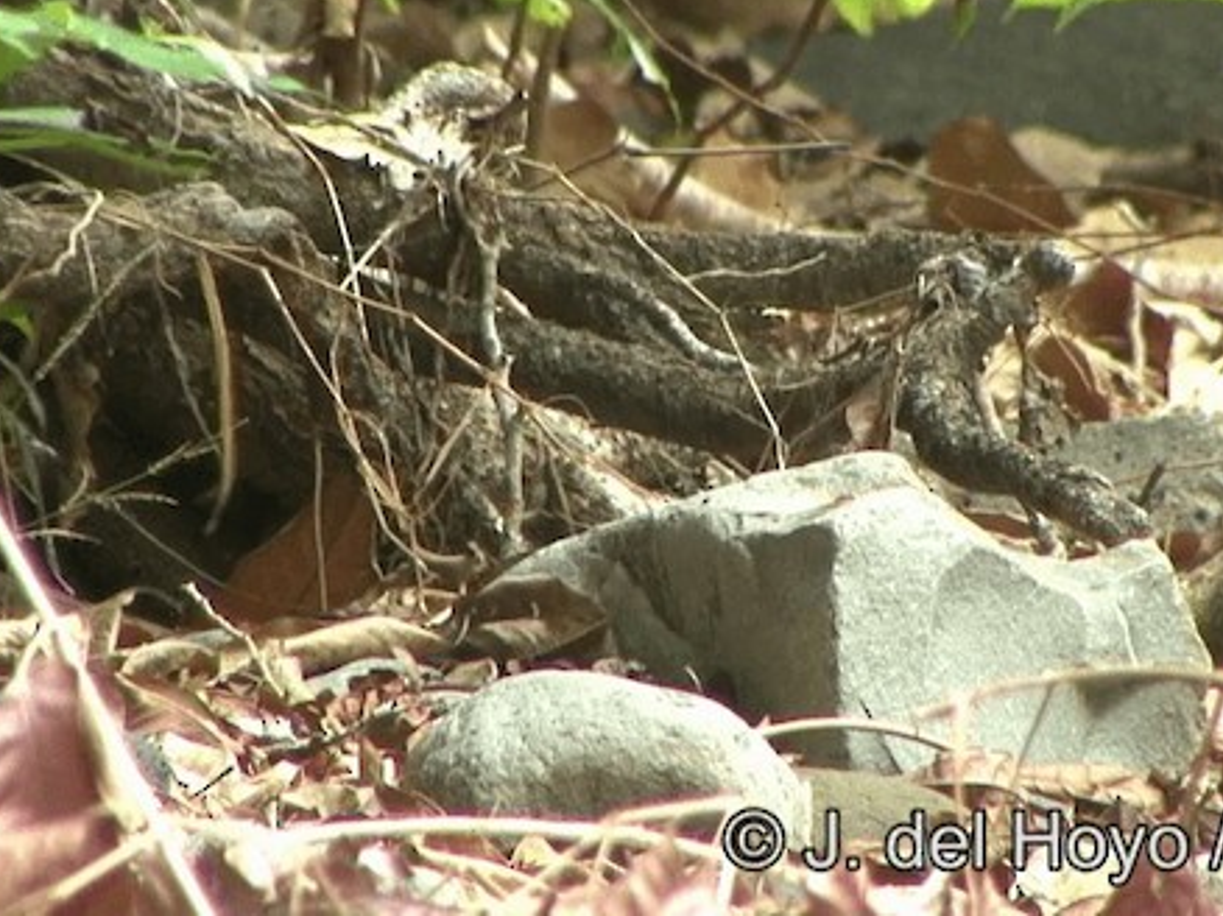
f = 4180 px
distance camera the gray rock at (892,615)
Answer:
151.7 centimeters or so.
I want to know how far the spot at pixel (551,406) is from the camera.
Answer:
The spot at pixel (551,406) sits about 163.6 centimeters away.
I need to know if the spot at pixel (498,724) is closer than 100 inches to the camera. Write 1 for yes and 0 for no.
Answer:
1
